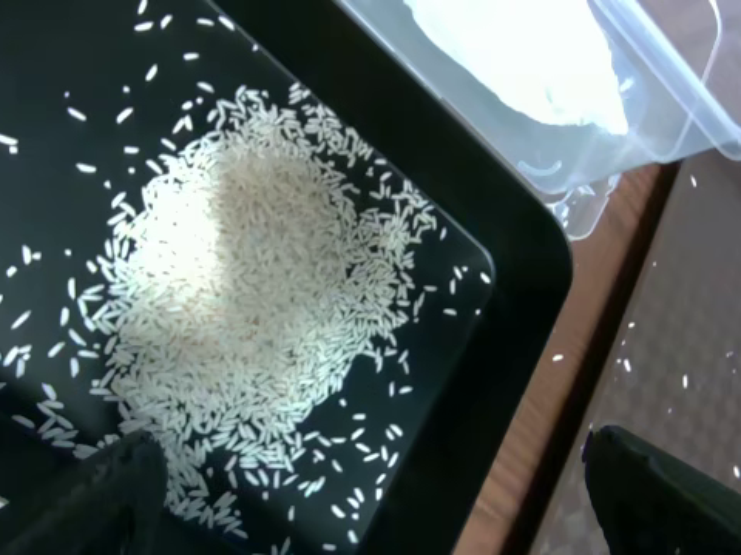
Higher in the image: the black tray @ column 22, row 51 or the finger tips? The black tray @ column 22, row 51.
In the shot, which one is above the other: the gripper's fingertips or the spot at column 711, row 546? The gripper's fingertips.
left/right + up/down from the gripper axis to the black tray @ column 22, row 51 12.0cm to the left, 6.7cm up.
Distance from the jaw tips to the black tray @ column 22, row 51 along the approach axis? Approx. 11.7cm.
